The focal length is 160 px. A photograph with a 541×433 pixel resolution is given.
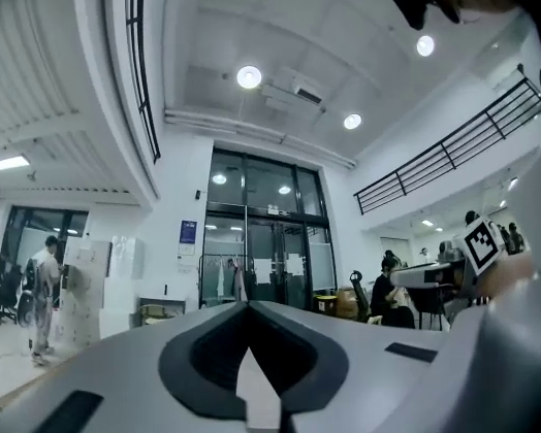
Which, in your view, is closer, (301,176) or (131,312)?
(131,312)

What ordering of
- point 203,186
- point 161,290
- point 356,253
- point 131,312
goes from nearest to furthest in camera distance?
point 131,312, point 161,290, point 203,186, point 356,253

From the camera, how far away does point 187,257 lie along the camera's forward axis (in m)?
2.281

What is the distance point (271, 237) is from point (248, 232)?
538 millimetres

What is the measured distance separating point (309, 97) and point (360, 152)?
3.050 metres

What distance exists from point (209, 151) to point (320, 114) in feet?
9.729

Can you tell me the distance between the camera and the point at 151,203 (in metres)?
2.156

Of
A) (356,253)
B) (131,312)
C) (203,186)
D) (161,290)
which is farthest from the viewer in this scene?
(356,253)

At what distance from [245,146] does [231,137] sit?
1.354ft

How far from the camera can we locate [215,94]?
9.889ft

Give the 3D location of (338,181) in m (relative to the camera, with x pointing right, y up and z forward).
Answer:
(2.148, 1.100, 4.808)

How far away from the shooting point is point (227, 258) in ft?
8.600

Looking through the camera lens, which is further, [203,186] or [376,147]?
[376,147]

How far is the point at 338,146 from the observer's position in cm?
466.9

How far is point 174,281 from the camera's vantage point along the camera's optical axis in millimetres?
2051

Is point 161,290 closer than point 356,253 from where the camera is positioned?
Yes

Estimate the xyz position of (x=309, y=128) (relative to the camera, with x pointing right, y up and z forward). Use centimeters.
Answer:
(110.8, 243.3, 403.4)

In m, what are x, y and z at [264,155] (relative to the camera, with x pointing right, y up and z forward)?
(-0.128, 1.642, 4.035)

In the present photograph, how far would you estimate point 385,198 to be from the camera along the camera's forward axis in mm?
4067

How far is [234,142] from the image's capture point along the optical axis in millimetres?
3564

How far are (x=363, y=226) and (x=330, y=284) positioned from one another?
2123mm

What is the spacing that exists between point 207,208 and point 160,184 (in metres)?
1.020

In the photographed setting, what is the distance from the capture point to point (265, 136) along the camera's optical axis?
12.409 ft
